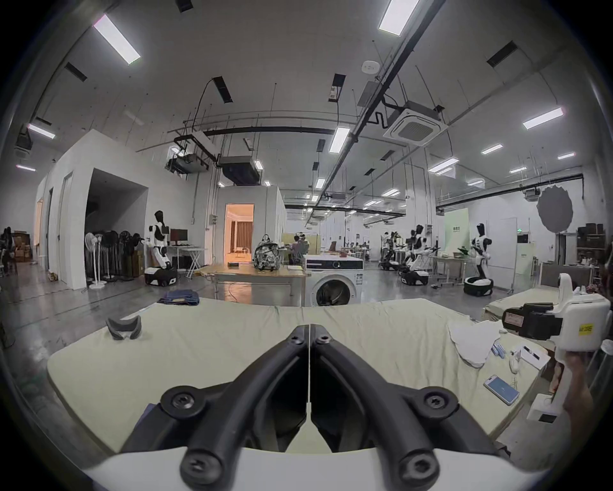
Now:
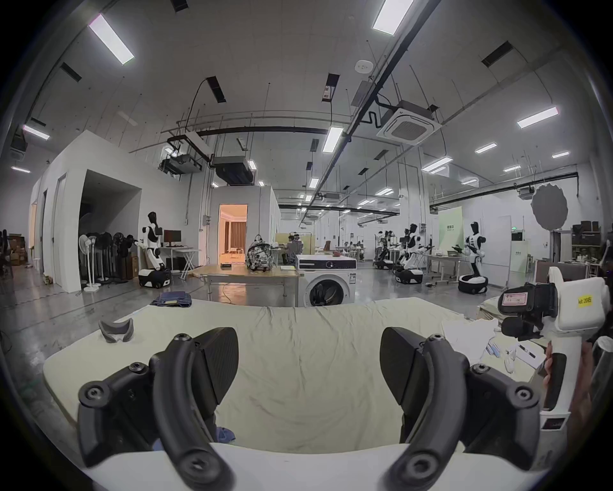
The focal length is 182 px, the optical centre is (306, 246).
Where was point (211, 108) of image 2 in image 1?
[217, 108]
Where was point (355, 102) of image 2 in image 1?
[361, 102]
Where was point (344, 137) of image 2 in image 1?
[350, 138]
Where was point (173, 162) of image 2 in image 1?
[180, 161]
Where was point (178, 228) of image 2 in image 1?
[184, 227]
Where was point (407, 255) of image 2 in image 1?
[413, 256]
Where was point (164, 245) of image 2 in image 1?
[170, 244]
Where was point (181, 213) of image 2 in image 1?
[187, 212]
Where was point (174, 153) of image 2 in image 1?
[181, 153]
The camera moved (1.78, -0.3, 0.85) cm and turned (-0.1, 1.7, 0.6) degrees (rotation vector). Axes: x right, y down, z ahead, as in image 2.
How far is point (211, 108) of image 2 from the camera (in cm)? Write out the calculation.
In image 1: (217, 108)
Lens distortion: too large to triangulate
Depth by eye: about 434.3 cm
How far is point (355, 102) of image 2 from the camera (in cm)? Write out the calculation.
In image 1: (361, 102)
Lens distortion: too large to triangulate
Depth by eye: about 433.2 cm
